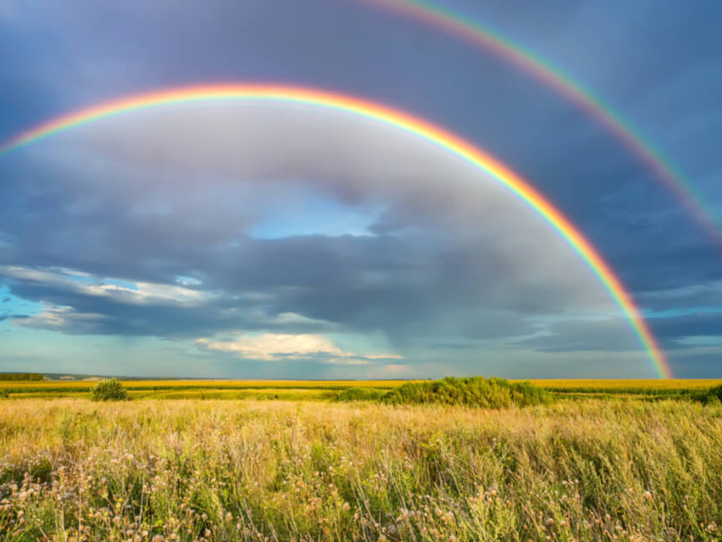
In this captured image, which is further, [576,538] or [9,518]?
[9,518]

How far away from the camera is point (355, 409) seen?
46.7 feet

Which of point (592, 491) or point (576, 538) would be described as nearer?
point (576, 538)

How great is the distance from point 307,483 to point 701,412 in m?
12.0

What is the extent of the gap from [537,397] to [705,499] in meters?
16.8

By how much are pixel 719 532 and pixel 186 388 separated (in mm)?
74145

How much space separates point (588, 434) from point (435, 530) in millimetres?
5373

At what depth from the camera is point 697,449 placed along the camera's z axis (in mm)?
5962

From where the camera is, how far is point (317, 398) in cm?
4340

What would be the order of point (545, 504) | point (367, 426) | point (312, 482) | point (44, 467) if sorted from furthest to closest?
point (367, 426) > point (44, 467) > point (312, 482) > point (545, 504)

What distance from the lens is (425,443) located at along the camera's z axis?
7645 millimetres

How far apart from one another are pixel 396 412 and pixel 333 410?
9.80 feet

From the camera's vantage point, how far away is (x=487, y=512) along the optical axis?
3.65 meters

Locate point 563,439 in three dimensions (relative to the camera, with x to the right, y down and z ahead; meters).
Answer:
(3.72, 3.13, 7.45)

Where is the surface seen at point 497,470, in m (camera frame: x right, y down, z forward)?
(1.75, 2.59, 5.21)

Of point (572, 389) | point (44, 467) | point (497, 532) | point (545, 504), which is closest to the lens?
point (497, 532)

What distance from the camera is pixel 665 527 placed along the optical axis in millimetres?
3604

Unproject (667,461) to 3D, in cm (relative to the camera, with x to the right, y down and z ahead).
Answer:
(409, 257, 543)

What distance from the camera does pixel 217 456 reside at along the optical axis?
630 centimetres

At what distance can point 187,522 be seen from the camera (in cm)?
396

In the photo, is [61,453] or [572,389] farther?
[572,389]

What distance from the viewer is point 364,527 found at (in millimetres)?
3676

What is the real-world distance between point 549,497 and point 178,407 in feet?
52.9
